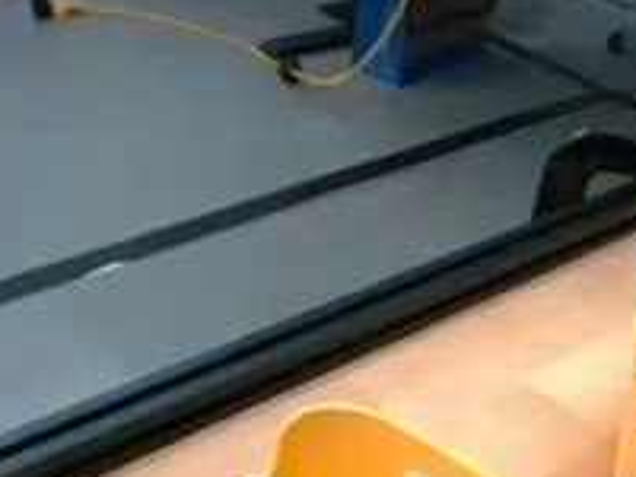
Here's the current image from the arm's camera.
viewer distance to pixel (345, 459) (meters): 0.33
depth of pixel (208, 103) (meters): 2.72
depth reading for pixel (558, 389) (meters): 0.44
